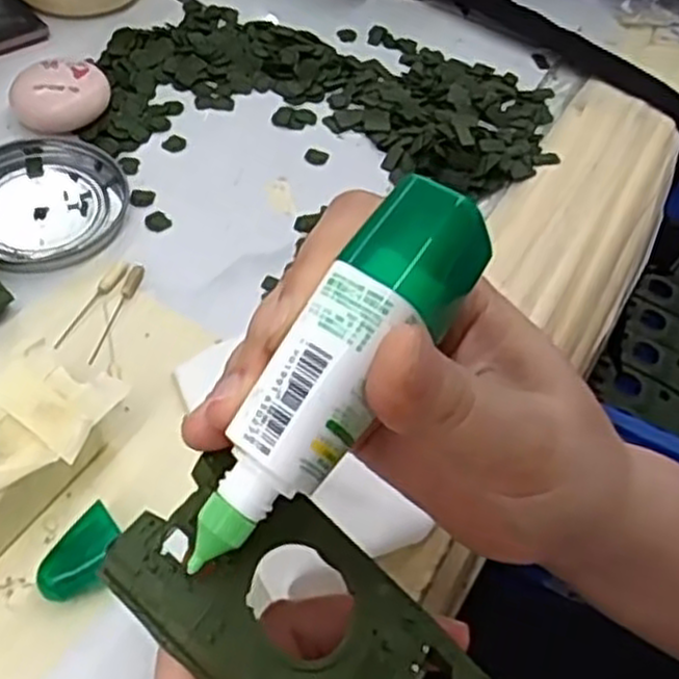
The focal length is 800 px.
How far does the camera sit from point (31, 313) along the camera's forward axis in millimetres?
325

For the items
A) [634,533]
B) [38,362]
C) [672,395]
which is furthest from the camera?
[672,395]

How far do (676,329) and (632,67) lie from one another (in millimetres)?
457

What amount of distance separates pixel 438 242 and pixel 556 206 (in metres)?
0.226

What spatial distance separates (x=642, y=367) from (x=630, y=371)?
0.014m

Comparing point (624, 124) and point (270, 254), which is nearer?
point (270, 254)

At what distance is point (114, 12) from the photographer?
0.451m

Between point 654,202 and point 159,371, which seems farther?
point 654,202

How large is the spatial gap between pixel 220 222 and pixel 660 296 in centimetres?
64.2

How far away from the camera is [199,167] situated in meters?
0.389

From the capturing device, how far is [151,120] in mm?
401

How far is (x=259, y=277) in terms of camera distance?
13.87 inches

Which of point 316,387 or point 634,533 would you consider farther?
point 634,533

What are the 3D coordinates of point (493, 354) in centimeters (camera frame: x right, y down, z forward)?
(4.1, 0.3, 21.9)

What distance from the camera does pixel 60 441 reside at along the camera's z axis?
25.8 cm

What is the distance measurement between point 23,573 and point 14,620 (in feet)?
0.048

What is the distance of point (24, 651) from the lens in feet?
0.831

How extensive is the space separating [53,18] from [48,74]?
8.5 cm

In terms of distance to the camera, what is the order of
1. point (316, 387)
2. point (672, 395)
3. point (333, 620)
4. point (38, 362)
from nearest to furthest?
1. point (316, 387)
2. point (333, 620)
3. point (38, 362)
4. point (672, 395)

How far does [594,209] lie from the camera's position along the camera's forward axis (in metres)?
0.394

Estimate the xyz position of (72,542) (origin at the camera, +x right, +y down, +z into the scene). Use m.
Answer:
(-0.086, 0.065, 0.261)

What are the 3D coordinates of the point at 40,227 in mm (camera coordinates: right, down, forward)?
(-136, -51, 352)

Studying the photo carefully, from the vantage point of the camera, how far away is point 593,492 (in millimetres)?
217
